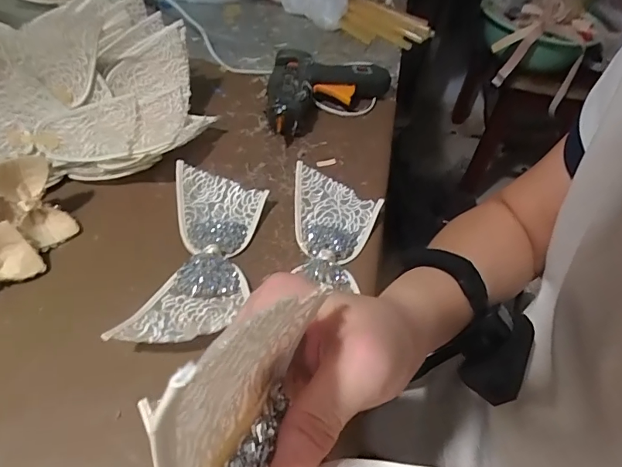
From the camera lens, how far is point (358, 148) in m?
0.551

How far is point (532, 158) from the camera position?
1549mm

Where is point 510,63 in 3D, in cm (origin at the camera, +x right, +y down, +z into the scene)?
(49.4, -42.1, 110.0)

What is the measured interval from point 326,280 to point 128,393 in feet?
0.592

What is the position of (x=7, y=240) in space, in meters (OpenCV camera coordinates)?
(-0.256, 0.006, 0.374)

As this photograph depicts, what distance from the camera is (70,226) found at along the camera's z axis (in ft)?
1.375

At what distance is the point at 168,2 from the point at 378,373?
0.766 meters

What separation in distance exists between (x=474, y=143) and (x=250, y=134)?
4.626 ft

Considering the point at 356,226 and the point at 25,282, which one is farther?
the point at 356,226

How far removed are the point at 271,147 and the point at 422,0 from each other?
1084 mm

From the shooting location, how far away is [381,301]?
0.214m

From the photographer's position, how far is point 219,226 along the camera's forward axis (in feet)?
1.414

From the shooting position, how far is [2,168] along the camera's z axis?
0.382m

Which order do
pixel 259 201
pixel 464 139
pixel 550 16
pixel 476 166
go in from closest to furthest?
pixel 259 201 → pixel 550 16 → pixel 476 166 → pixel 464 139

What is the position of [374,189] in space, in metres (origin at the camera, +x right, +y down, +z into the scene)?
(0.072, -0.050, 0.501)

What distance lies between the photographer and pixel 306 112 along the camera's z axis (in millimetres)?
553

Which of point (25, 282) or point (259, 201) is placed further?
point (259, 201)

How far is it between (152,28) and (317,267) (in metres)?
0.359

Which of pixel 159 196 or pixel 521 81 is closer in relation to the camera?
pixel 159 196

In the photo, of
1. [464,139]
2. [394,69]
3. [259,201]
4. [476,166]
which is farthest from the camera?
[464,139]

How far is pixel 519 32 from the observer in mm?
1104

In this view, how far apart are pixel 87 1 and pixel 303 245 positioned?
0.385 m

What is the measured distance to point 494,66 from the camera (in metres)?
1.392
